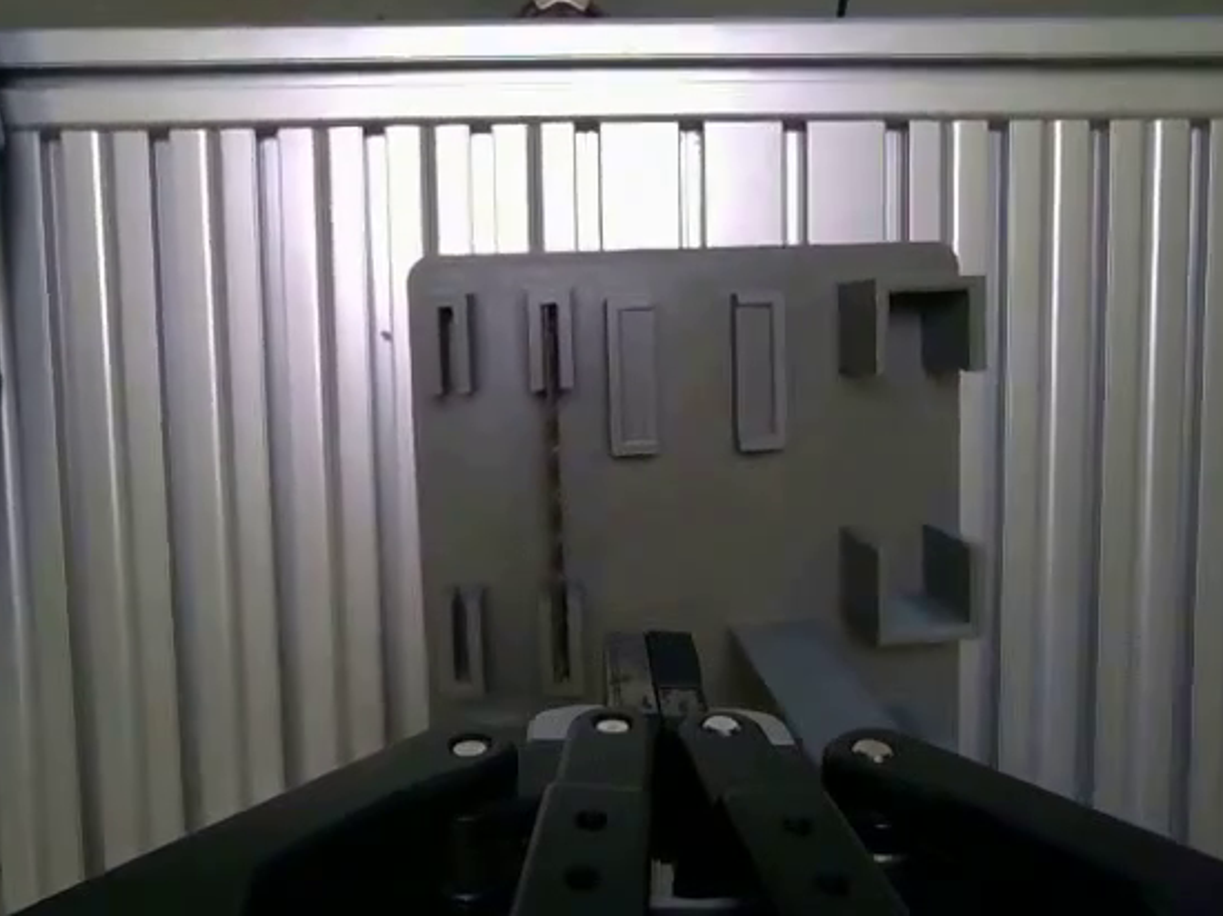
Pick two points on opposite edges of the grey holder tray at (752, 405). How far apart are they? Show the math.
Physical size ≈ 20.4 cm
Opposite edges: (419, 492), (955, 492)
Size in the image = 955 − 419 = 536 px
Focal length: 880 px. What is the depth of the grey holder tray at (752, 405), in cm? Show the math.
Depth = focal length × physical size ÷ size in the image = 880 × 20.4 ÷ 536 = 33.5 cm
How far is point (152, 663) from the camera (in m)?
0.34
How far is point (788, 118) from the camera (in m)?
0.33
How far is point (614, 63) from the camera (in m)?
0.33
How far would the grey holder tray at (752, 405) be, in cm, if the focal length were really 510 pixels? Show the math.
Depth = focal length × physical size ÷ size in the image = 510 × 20.4 ÷ 536 = 19.4 cm
